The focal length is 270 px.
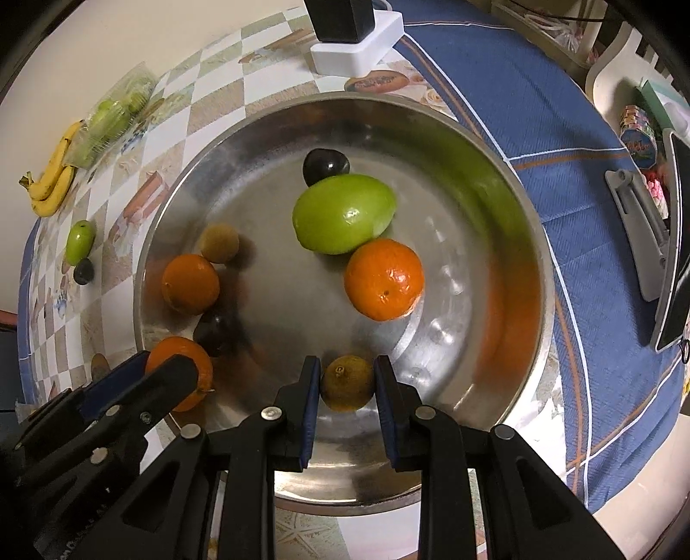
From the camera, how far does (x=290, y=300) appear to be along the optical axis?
0.147 m

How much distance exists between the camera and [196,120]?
0.188 metres

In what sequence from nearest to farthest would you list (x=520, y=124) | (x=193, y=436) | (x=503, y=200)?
(x=193, y=436) → (x=503, y=200) → (x=520, y=124)

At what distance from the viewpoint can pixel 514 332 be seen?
0.107 meters

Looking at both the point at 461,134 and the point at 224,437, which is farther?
the point at 461,134

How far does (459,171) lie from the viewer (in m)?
0.123

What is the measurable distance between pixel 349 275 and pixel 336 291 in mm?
28

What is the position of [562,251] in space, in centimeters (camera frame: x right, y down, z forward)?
(13.6, -2.8, 12.2)

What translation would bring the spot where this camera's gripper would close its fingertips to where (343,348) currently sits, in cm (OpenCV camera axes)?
(-0.2, -0.9, 0.9)

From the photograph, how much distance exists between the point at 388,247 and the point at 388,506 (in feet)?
0.386

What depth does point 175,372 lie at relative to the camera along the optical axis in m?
0.094

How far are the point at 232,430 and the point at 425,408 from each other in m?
0.064

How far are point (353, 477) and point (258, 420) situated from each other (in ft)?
0.234

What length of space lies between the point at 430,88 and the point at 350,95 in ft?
0.266

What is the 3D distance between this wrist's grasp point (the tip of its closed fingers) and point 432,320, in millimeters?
51

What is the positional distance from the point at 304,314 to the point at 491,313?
101mm

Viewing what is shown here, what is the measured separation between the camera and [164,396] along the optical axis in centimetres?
8.4

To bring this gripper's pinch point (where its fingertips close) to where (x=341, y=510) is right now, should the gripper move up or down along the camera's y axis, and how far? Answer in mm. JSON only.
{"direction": "down", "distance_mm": 64}

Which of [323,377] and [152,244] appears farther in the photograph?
[152,244]

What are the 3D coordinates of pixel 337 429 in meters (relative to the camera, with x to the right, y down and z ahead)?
(-0.003, 0.073, 0.132)

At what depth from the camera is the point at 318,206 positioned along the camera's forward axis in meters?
0.113

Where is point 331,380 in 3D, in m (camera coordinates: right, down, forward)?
(-0.005, 0.036, 0.109)

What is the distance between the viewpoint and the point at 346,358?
0.378ft

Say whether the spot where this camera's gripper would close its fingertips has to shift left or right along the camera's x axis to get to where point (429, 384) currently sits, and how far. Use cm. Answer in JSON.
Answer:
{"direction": "right", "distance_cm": 4.3}

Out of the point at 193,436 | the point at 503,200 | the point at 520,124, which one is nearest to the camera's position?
the point at 193,436

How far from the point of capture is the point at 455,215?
0.434 ft
